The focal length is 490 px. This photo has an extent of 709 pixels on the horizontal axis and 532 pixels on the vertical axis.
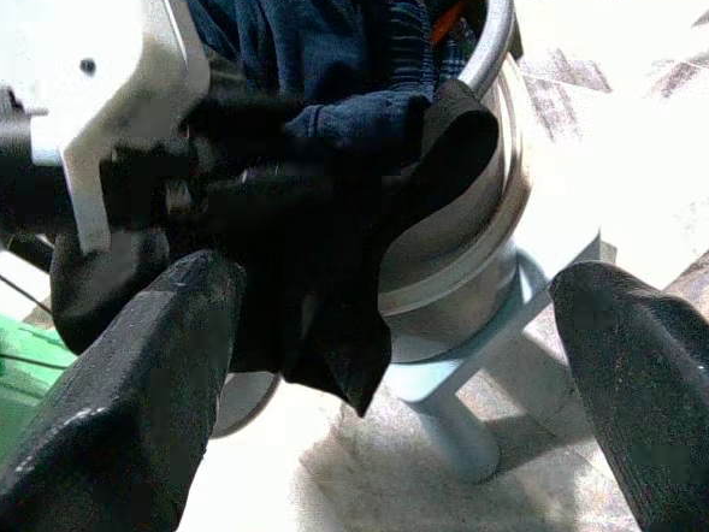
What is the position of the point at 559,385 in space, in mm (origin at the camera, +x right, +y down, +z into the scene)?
(288, 169, 683)

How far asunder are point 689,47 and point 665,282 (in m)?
0.511

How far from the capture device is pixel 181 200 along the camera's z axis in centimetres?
18.7

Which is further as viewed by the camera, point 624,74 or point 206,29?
point 624,74

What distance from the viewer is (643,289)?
0.262 feet

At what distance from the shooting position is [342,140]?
22.8 cm

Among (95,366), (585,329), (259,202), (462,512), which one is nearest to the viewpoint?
(95,366)

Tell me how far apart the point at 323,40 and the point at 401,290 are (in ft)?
0.557

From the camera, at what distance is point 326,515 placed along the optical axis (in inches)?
29.00

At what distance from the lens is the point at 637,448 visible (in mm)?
74

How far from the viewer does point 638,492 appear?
7.3 centimetres

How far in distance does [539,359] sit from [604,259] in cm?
19.0

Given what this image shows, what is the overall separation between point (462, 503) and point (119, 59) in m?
0.681

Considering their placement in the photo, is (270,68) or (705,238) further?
(705,238)

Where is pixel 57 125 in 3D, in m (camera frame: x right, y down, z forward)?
(-0.092, -0.043, 0.152)

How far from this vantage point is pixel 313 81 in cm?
29.1

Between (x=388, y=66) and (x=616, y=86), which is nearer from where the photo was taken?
(x=388, y=66)

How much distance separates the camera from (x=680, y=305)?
74mm

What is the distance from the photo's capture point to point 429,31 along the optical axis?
0.313 m

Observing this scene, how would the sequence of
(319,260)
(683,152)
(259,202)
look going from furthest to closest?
(683,152), (319,260), (259,202)

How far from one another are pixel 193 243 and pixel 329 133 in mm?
79

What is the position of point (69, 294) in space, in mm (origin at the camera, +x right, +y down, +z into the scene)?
(-134, 13, 231)

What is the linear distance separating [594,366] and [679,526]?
0.027 meters
